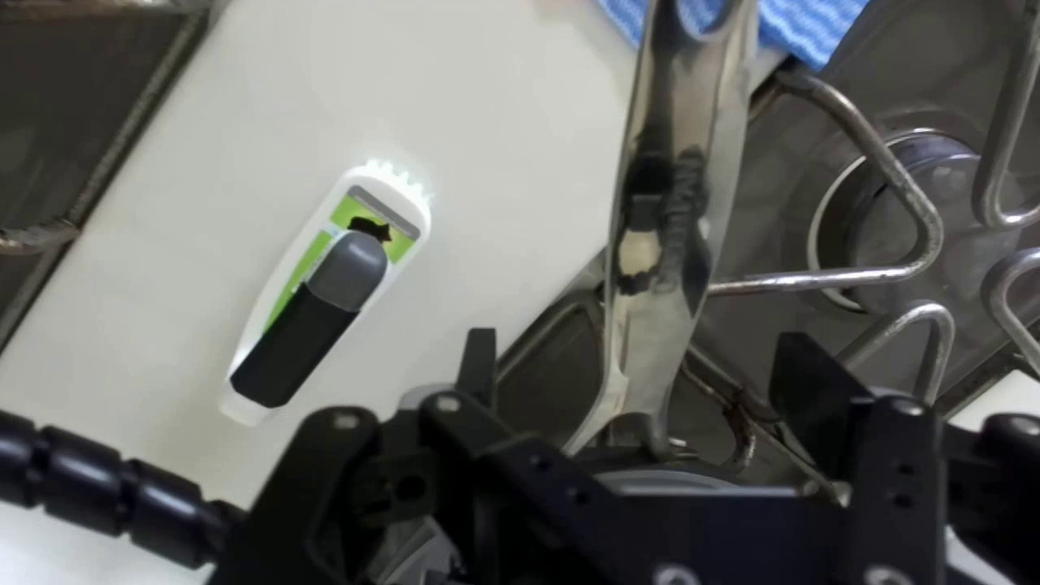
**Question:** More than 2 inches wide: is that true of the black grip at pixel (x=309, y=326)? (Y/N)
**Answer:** N.

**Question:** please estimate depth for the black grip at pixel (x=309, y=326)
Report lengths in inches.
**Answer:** I'd say 7.7 inches.

